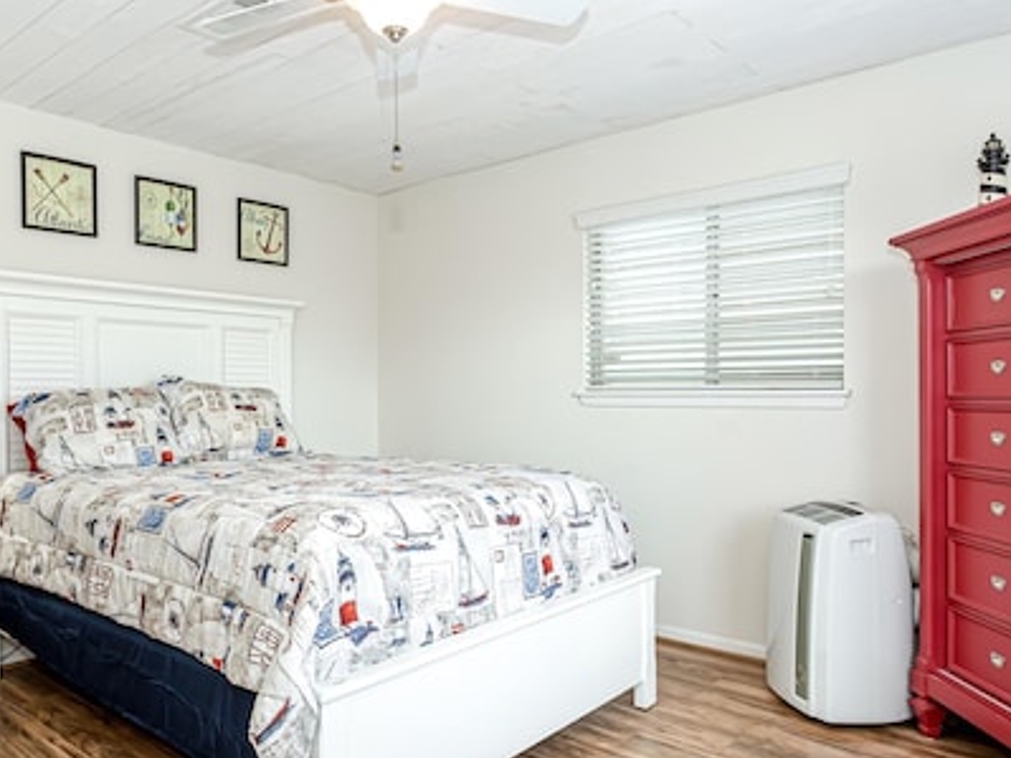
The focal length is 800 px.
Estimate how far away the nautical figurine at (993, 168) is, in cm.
251.6
